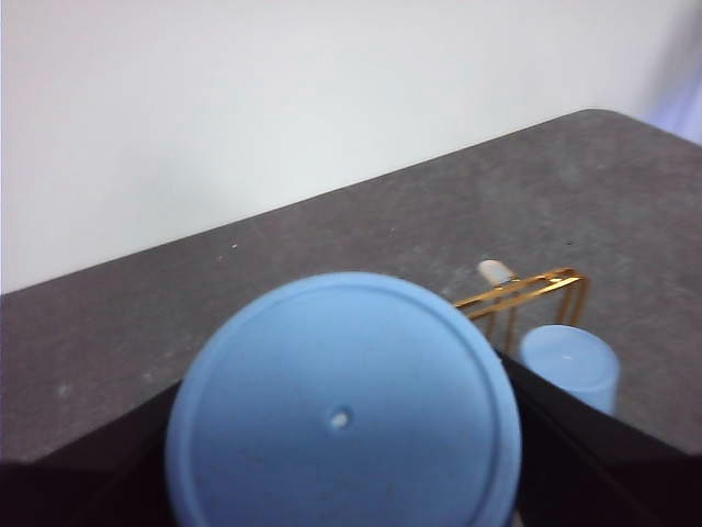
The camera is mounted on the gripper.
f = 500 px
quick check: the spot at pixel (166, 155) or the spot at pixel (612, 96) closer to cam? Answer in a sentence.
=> That would be the spot at pixel (166, 155).
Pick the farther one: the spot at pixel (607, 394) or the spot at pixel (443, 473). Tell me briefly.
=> Farther: the spot at pixel (607, 394)
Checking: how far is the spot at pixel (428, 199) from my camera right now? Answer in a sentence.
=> It's about 28.9 inches away.
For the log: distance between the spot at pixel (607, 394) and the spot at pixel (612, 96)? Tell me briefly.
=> 32.4 inches
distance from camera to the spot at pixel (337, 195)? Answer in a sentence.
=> The camera is 29.6 inches from the spot at pixel (337, 195).
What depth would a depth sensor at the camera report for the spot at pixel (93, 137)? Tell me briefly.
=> About 22.1 inches from the camera.
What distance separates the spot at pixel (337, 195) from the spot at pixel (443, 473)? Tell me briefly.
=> ~26.8 inches
